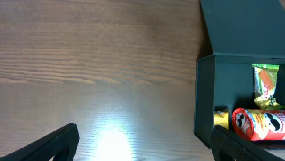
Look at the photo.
The can located at 261,124 — how far ahead of the fingertips along the approach axis (centimeters)? Leave out the unit.
15.0

Are my finger tips less than 20 centimetres off from the green packet located at 265,85?
no

How far is the can located at 261,124 displaced sideways from the gripper fingers (centimeters)?
23.7 right

